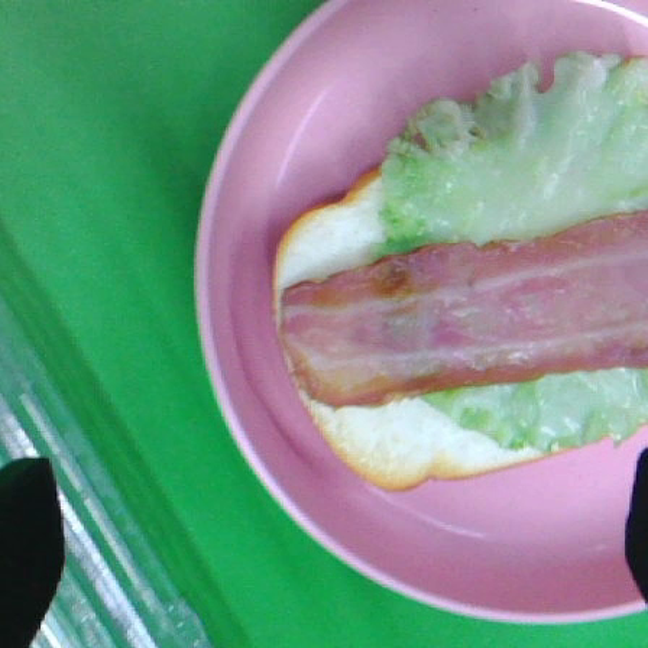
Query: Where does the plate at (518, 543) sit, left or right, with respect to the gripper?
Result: For the plate at (518, 543), it's right.
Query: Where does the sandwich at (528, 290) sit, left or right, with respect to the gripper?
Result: For the sandwich at (528, 290), it's right.
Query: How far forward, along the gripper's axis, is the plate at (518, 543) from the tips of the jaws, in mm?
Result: Still 100 millimeters.
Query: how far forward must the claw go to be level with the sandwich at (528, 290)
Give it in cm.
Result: Something like 9.9 centimeters.
